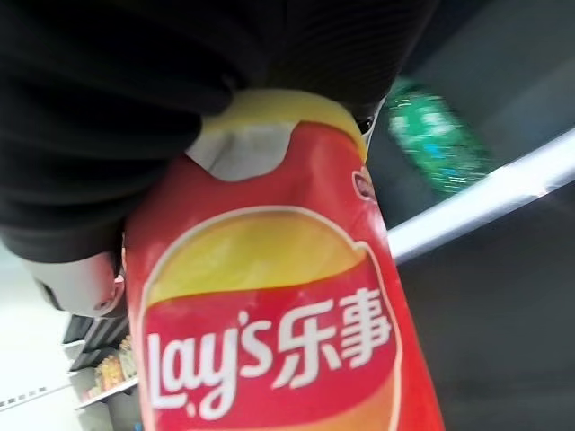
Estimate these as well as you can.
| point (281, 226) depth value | 3 inches |
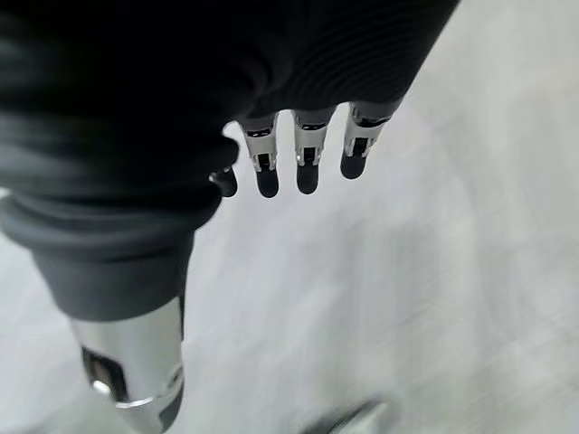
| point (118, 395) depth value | 3 inches |
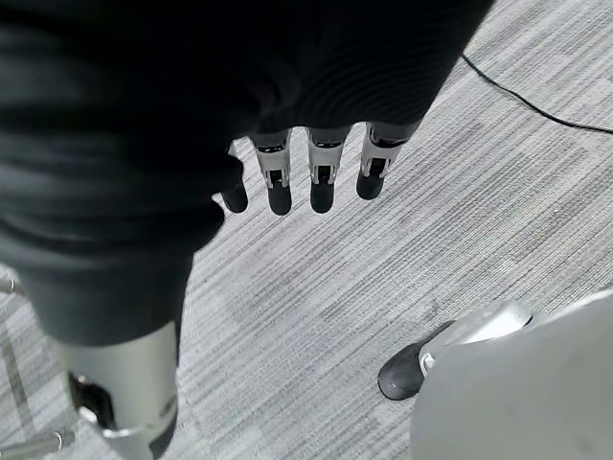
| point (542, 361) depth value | 8 inches |
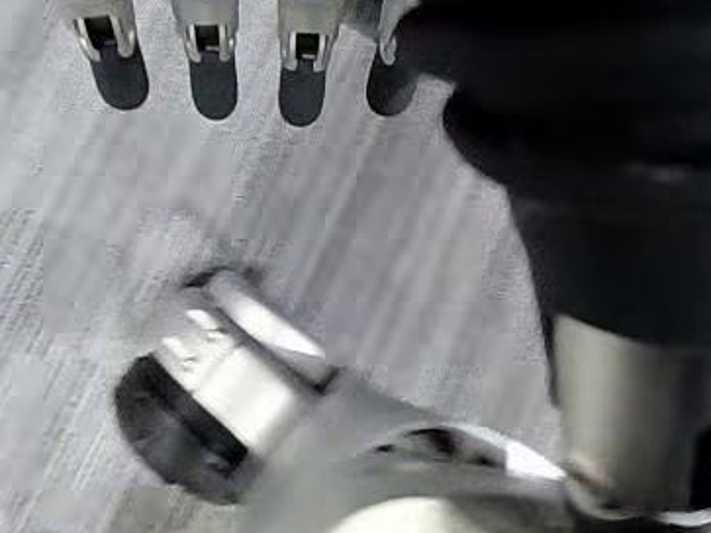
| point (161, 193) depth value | 23 inches |
